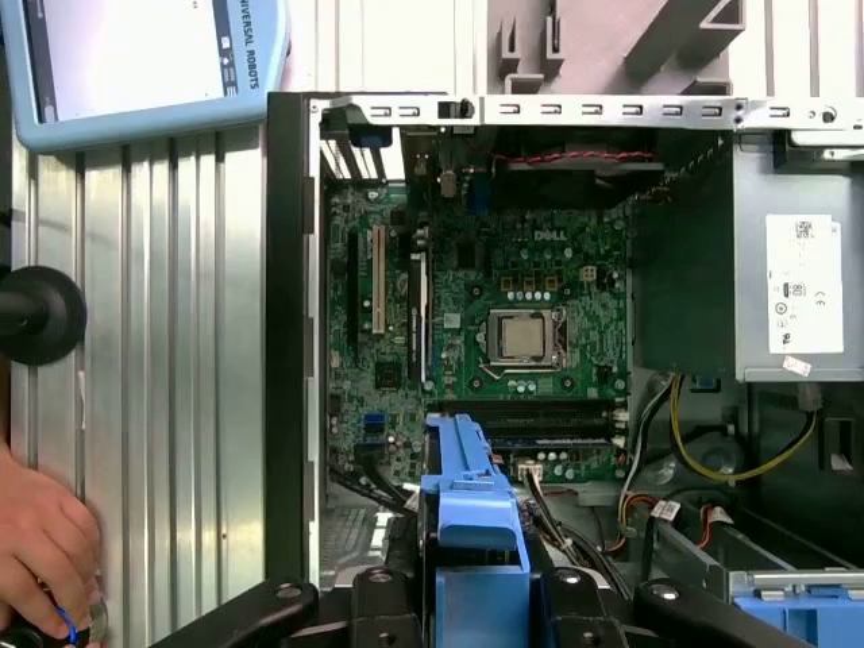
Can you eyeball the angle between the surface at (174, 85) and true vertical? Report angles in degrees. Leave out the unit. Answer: 86
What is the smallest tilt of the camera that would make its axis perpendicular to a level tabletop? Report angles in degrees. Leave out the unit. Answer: 1
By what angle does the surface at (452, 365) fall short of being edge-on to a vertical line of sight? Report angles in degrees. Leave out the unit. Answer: 88
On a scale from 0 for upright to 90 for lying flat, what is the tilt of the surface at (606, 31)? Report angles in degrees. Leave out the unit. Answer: 88
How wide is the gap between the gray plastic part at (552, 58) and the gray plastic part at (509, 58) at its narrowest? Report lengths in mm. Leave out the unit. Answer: 20
